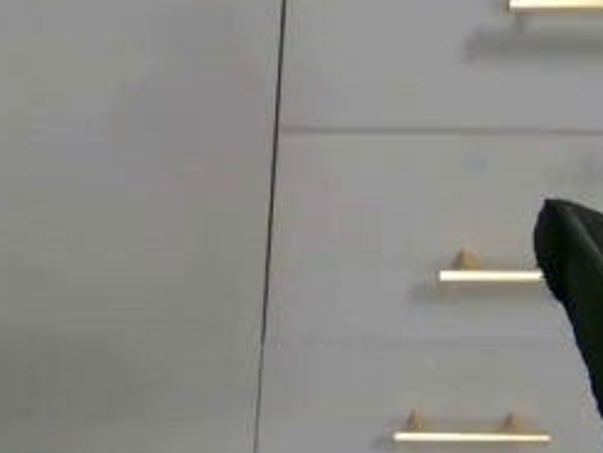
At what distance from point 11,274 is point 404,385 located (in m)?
0.34

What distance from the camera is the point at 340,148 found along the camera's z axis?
54.0 cm

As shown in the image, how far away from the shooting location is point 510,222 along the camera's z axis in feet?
1.96

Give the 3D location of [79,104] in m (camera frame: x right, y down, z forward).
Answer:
(-0.140, -0.077, 0.503)

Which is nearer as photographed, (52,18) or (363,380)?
(52,18)

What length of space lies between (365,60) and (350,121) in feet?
0.14

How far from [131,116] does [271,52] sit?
0.10 metres

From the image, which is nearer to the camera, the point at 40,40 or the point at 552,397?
the point at 40,40

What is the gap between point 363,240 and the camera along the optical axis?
593 millimetres

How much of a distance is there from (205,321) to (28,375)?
0.17m

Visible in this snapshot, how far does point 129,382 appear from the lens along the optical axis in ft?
2.23

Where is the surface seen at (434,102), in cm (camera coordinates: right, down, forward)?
(8.1, -7.7, 52.5)

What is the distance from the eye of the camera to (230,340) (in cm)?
65.1

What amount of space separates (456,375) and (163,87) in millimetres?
363

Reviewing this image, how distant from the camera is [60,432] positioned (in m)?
0.72

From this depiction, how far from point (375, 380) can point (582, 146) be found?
256 mm

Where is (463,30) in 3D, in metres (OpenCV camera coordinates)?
(0.093, -0.114, 0.496)

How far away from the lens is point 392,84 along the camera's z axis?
1.687 feet

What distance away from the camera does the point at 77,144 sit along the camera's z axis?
0.52 metres

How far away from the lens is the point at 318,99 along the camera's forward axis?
51.5cm
